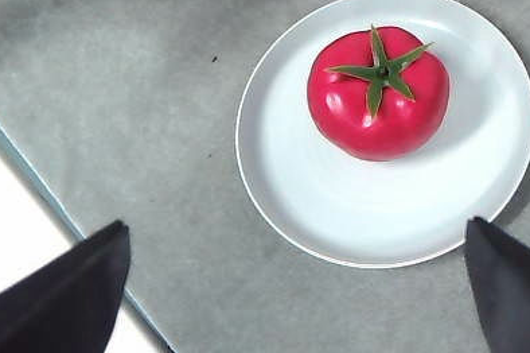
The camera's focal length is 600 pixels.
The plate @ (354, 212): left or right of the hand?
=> right
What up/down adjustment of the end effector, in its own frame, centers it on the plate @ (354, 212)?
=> 5.1 in down
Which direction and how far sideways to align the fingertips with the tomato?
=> 1.7 in to the right
